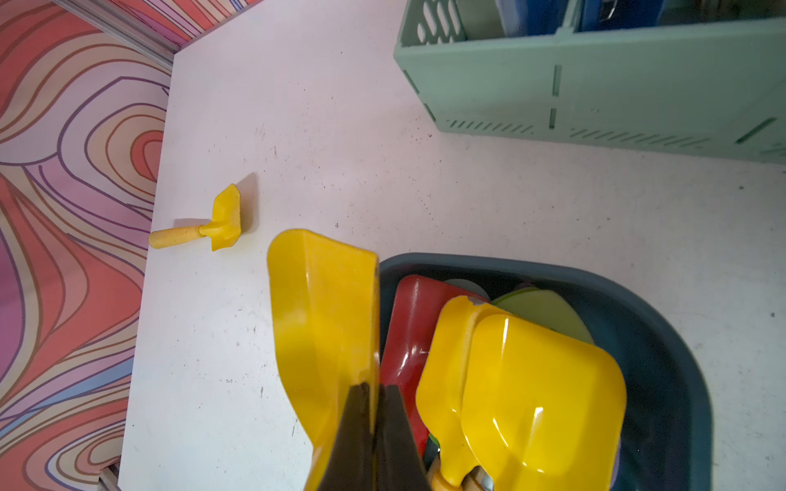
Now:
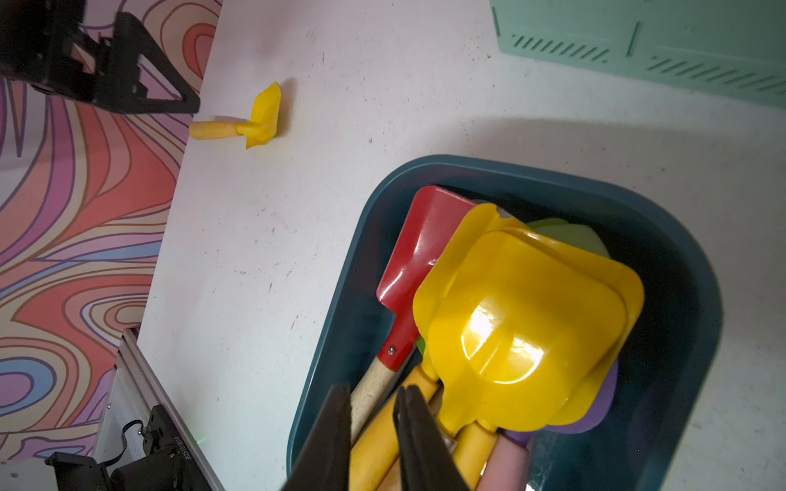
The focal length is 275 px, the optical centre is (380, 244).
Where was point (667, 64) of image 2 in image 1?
[584, 132]
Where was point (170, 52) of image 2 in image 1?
[119, 165]
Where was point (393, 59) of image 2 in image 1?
[343, 146]
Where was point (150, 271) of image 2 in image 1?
[124, 394]
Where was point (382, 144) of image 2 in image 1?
[348, 227]
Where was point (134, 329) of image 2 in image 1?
[113, 466]
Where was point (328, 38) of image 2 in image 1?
[277, 133]
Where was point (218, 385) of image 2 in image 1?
out of view
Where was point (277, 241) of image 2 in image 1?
[260, 340]
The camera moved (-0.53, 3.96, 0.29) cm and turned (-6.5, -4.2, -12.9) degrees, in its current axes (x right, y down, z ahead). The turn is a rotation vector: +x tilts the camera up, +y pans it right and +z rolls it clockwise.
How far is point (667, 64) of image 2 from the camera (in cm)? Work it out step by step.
Match in image 1: (584, 132)
Lens distortion: small, but non-square pixels can throw off triangulation
Depth ≈ 14.8 cm
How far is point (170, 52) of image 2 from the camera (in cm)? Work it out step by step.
Match in image 1: (119, 165)
Lens distortion: small, but non-square pixels can throw off triangulation
Depth ≈ 50.3 cm
